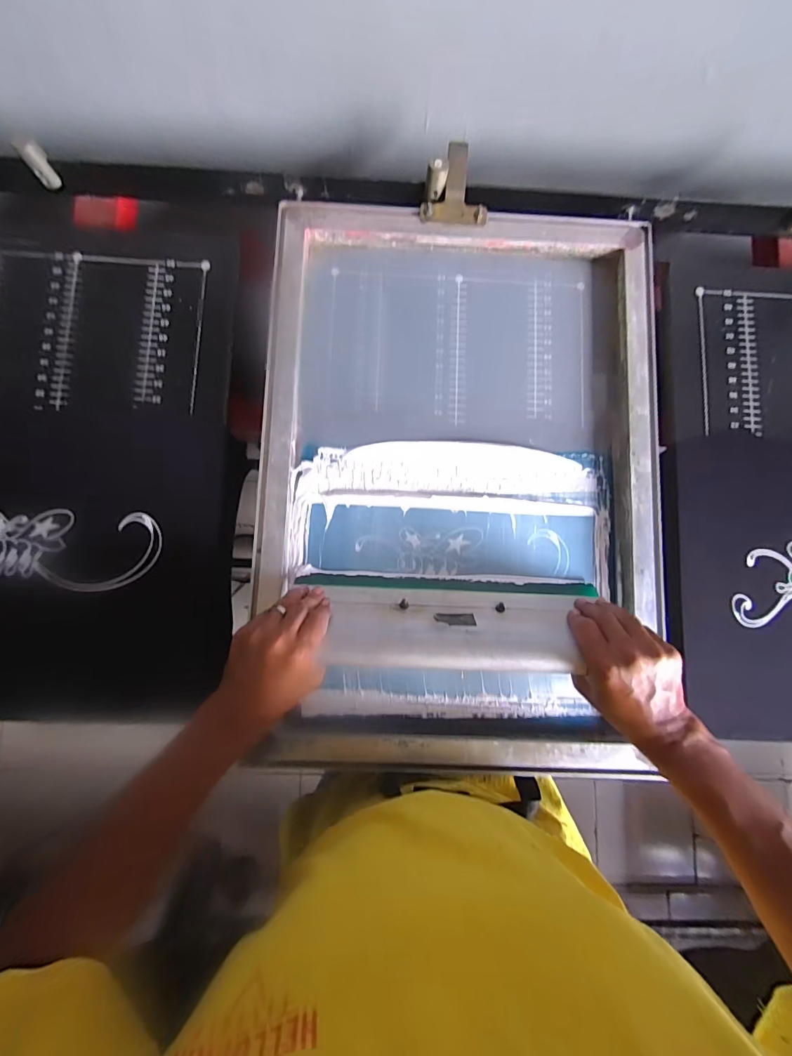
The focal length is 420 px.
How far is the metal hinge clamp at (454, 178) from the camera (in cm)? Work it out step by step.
Edge pixels: (452, 141), (452, 224)
Physical size ≈ 10.4 cm
Size in the image = 224 − 141 = 83 px
Depth = focal length × physical size / size in the image = 420 × 10.4 / 83 = 52.6 cm
